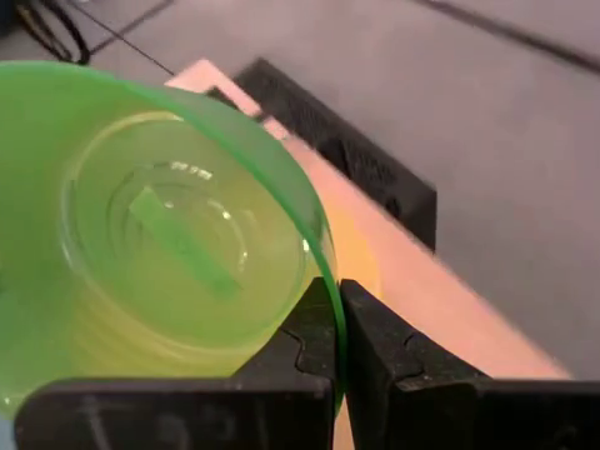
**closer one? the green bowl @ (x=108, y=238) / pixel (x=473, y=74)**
the green bowl @ (x=108, y=238)

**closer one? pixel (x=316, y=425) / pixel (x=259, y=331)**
pixel (x=316, y=425)

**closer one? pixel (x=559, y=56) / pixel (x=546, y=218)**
pixel (x=546, y=218)

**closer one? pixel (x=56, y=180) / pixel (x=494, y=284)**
pixel (x=56, y=180)

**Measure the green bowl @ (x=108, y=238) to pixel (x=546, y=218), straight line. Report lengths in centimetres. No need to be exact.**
135 centimetres

